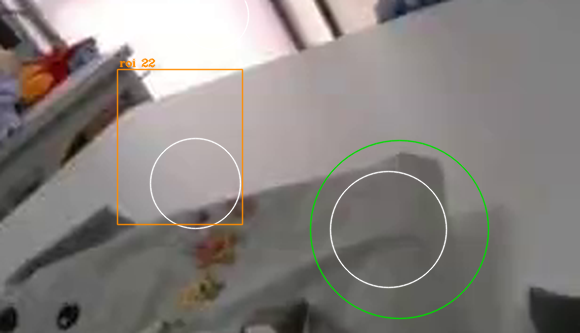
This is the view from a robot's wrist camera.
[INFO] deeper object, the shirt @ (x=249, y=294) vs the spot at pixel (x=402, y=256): the shirt @ (x=249, y=294)
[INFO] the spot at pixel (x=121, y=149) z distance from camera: 69.3 cm
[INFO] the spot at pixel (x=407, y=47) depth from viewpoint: 49.3 cm
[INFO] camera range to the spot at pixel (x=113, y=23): 275.5 cm
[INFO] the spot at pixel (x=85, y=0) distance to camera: 275.1 cm
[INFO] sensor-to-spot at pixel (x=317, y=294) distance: 28.3 cm
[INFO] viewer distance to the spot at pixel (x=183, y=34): 262.6 cm
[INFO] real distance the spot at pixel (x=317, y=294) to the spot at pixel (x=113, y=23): 265.4 cm
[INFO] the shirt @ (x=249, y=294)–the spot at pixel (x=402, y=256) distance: 8.4 cm
